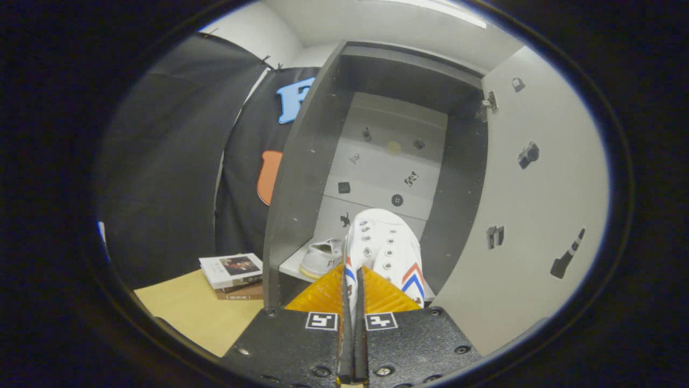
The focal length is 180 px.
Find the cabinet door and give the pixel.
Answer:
(538, 215)

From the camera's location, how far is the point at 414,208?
531 millimetres

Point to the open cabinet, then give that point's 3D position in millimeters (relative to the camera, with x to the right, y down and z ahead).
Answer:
(301, 178), at (-99, -53, 347)

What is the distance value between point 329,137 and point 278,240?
31.5 centimetres

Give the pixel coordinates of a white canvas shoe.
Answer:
[385,248]

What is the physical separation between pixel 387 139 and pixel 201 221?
43.24 inches

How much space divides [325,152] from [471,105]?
439 mm

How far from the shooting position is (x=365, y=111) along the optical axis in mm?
533

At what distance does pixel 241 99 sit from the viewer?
2.467ft

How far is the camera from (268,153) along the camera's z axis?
31.77 inches

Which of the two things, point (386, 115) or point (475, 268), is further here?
point (386, 115)

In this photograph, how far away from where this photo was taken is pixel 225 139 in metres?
0.79

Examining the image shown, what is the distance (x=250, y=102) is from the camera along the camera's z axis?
2.647 ft

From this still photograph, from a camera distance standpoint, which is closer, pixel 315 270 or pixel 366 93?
pixel 315 270

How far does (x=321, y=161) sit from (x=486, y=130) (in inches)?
15.86

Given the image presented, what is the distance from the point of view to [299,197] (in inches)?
14.28

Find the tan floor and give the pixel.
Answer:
(188, 312)

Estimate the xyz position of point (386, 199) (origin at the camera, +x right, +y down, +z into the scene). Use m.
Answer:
(0.112, -0.007, 0.540)

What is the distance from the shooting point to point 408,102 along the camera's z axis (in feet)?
1.69

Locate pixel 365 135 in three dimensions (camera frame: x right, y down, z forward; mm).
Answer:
(50, -245, 538)

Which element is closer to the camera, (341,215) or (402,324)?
(402,324)
